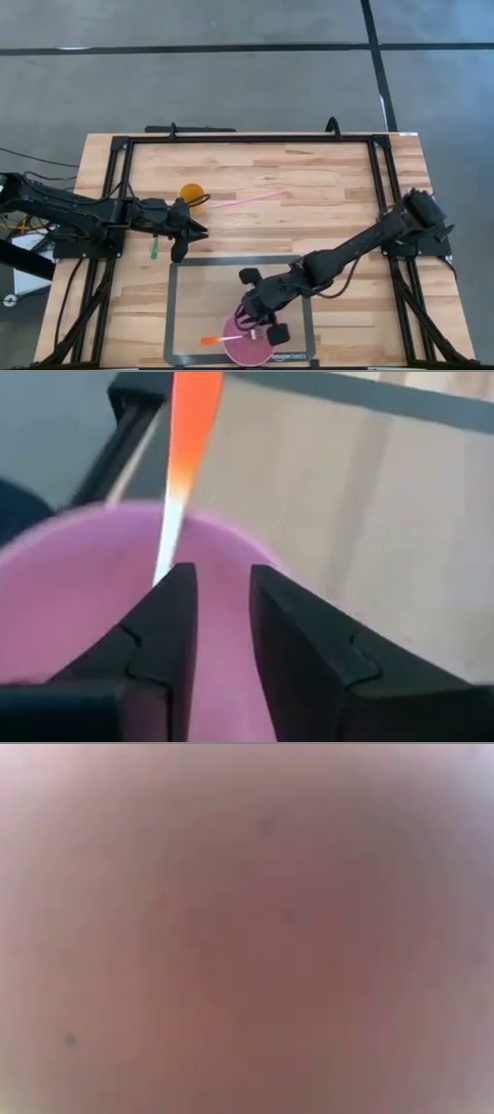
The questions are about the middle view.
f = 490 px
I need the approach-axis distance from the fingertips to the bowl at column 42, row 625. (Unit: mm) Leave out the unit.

88

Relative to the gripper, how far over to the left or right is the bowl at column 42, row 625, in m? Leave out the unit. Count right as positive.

-0.071

